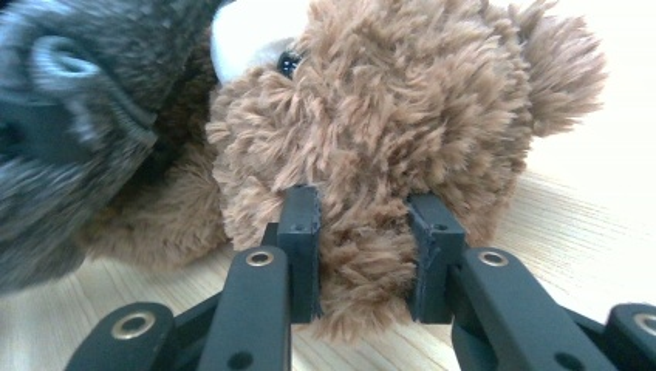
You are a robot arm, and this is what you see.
What's the range from the camera to the spot at (254, 285), in mm? No need to be exact. 61 millimetres
Which is closest to the camera between the spot at (619, 268) and the spot at (296, 73)? The spot at (296, 73)
What's the range from the camera to the spot at (463, 147), in mm? No need to be exact. 84 millimetres
What is the distance between the spot at (619, 268) and the spot at (296, 73), measured point to point, in mm? No need to be exact. 136 millimetres
depth from camera for the spot at (638, 260)
(Unit: mm) No need to be exact. 124 millimetres
The spot at (433, 221) closer than 100 millimetres to the lens? Write 1 for yes and 0 for no. 1
Could you estimate how far the spot at (107, 146) is from the camera, in mm? No need to be exact. 128 millimetres
